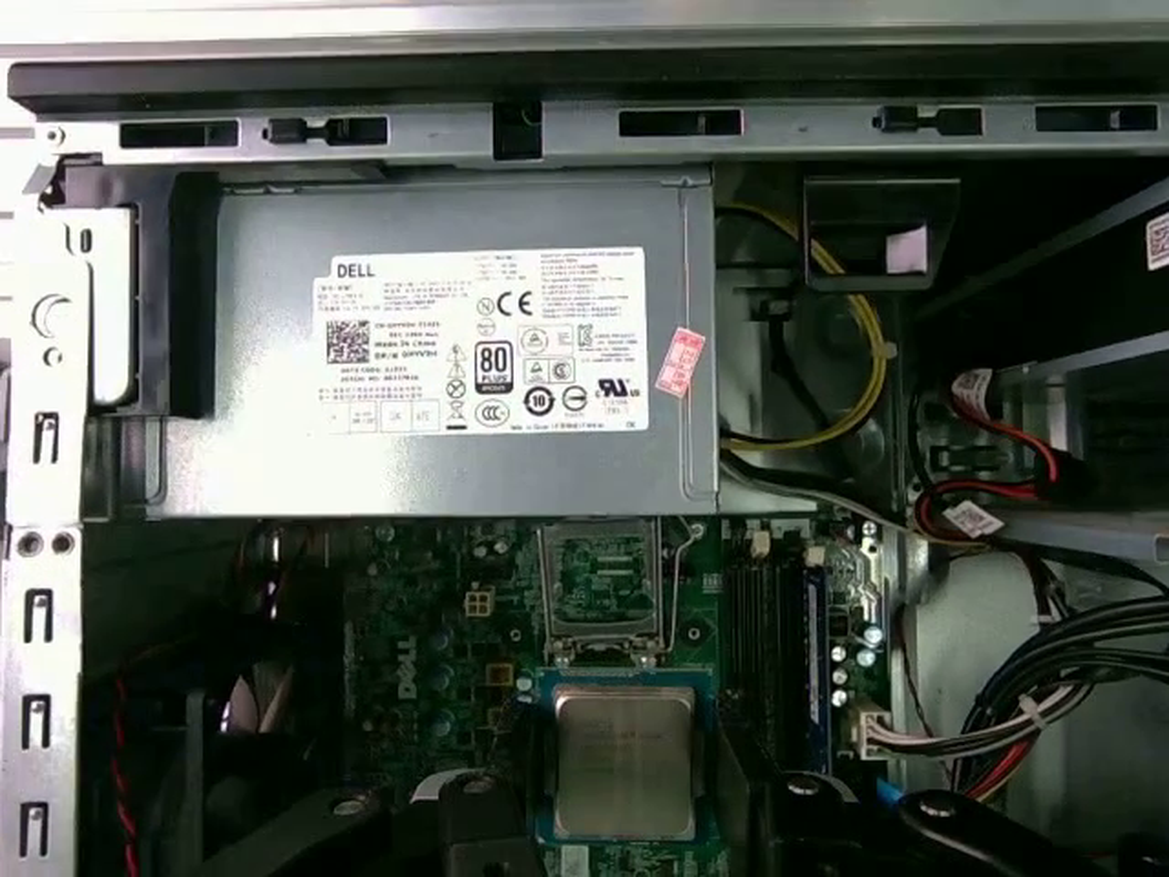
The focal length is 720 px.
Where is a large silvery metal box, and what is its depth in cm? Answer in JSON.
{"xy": [395, 379], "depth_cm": 16.8}
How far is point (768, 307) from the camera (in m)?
0.316
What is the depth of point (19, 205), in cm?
15.6
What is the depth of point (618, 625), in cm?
30.0
